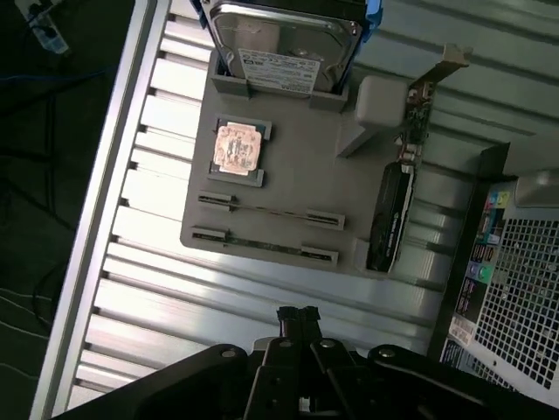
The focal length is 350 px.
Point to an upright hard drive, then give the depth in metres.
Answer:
(285,44), 0.235 metres

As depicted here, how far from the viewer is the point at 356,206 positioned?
0.347 m

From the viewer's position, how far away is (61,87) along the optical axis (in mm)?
1145

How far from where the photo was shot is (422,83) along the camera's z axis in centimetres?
27.2

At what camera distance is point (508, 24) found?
352 mm

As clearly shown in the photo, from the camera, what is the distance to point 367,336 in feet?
1.176

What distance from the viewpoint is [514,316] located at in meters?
0.262

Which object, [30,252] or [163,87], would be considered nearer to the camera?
[163,87]

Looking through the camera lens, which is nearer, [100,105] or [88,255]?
[88,255]

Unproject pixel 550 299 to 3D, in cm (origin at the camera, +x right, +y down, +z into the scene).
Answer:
(18.6, 5.8, 23.2)

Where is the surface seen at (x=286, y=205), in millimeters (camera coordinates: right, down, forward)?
(8, -9, 348)

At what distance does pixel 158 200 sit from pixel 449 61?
0.946 feet

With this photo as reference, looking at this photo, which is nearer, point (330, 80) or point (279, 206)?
point (330, 80)

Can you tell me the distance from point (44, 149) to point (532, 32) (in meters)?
1.350

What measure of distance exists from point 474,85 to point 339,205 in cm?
19.0

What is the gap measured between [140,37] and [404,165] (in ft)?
0.974

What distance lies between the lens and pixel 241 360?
10.0cm

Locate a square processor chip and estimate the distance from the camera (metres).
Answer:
(238,147), 0.336 metres

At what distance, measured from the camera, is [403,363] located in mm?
96
